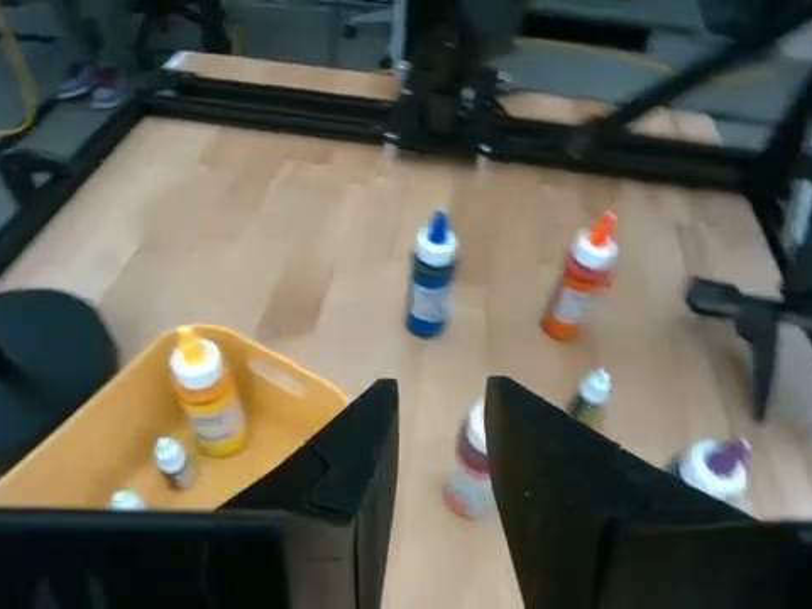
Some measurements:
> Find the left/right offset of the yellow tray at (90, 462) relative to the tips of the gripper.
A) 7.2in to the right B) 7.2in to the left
B)
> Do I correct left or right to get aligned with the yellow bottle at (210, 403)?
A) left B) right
A)
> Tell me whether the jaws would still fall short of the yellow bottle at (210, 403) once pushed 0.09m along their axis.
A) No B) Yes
B)
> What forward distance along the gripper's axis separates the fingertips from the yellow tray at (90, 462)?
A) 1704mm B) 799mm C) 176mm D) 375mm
C)
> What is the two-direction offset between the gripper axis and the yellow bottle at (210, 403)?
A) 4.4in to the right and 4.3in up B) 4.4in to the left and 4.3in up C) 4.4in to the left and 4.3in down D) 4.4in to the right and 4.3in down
C)
